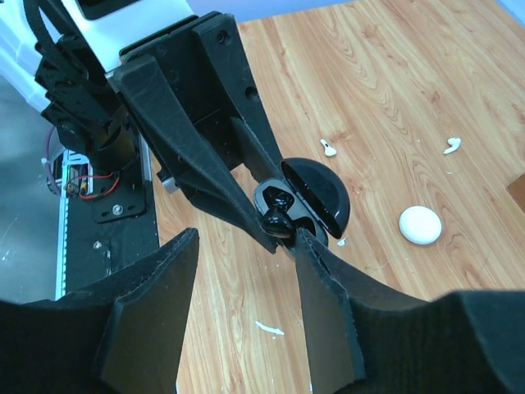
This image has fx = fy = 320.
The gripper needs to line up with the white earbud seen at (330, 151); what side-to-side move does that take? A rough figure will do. 0.11 meters right or so.
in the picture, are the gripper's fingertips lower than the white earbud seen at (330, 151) Yes.
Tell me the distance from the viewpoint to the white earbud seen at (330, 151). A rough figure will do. Its depth is about 0.47 meters.
